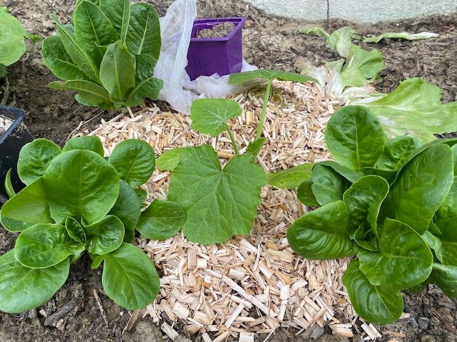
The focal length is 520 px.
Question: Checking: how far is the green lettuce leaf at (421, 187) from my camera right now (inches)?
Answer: 23.8

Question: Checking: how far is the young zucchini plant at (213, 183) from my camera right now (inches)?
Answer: 28.2

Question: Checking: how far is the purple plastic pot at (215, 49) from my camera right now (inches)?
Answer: 34.6

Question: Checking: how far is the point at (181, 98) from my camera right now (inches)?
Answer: 34.3

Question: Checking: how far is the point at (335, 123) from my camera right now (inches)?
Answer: 27.1

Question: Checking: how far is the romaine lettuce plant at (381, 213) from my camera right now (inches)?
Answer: 26.4

